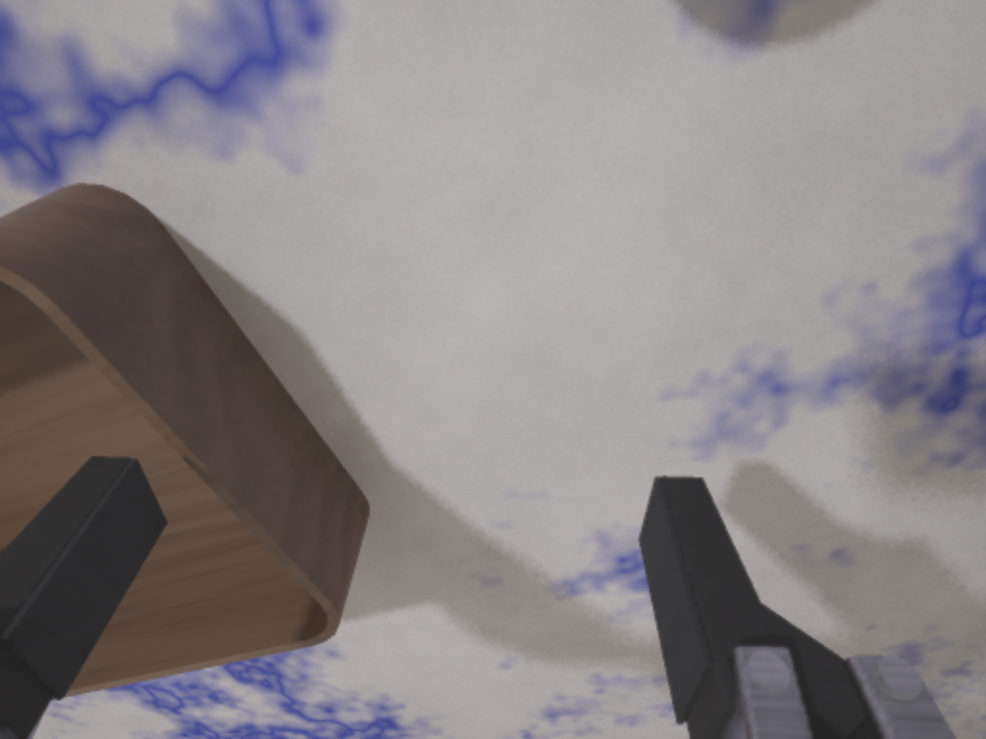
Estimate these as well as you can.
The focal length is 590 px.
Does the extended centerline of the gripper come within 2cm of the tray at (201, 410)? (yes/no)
no
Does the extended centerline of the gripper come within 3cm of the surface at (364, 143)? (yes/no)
no
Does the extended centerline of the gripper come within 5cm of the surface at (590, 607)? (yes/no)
no
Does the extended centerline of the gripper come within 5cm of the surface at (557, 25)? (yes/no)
no
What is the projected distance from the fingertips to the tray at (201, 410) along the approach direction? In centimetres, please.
1.3
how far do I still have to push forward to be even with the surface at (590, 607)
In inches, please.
1.3
